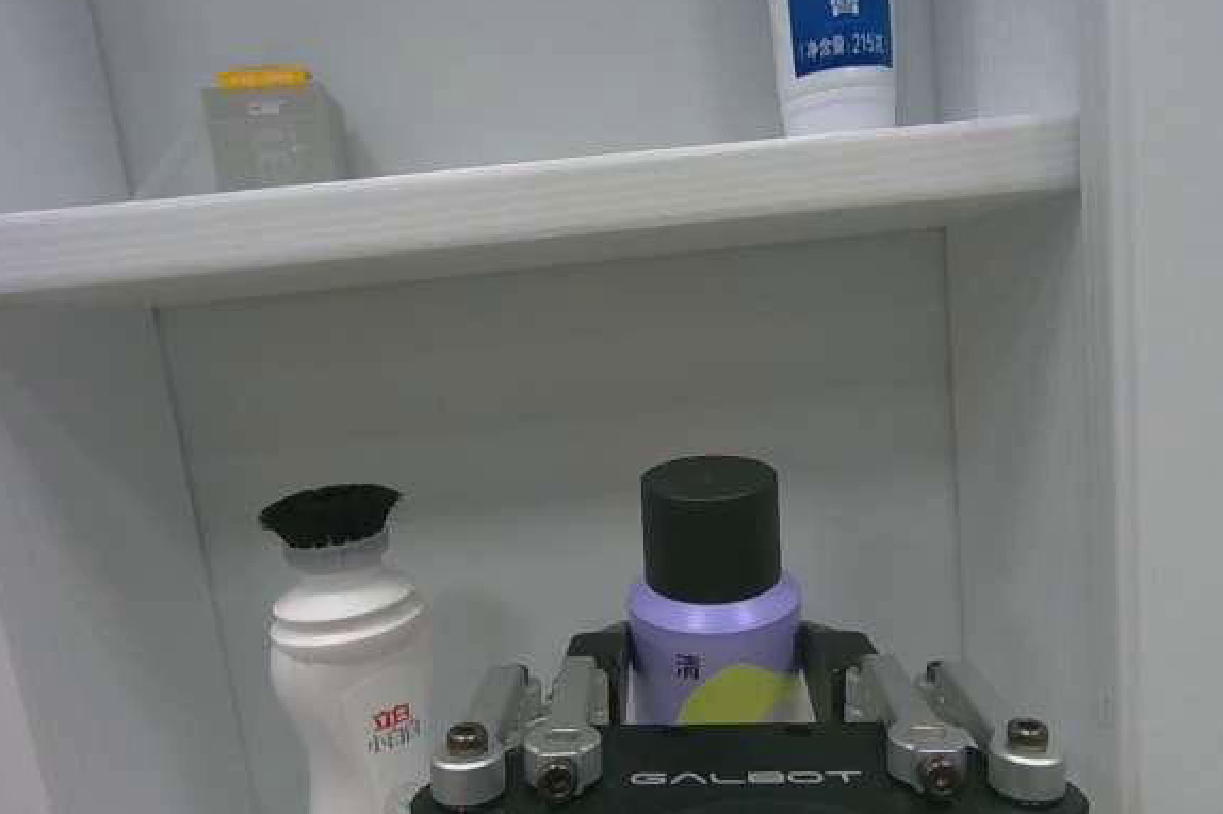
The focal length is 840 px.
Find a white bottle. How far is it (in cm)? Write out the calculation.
Location: (352, 629)
Opposite edges: (296, 728), (428, 719)
Size in pixels = sqrt((428 - 296)^2 + (728 - 719)^2) = 132 px
True size ≈ 3.4 cm
Depth = focal length * true size / size in pixels = 840 * 3.4 / 132 = 21.6 cm
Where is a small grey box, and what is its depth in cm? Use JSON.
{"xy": [275, 137], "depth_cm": 23.8}
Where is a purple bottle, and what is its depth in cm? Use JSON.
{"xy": [716, 606], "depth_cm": 20.3}
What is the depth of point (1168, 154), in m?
0.174
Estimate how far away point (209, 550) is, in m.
0.289
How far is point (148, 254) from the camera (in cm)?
18.8
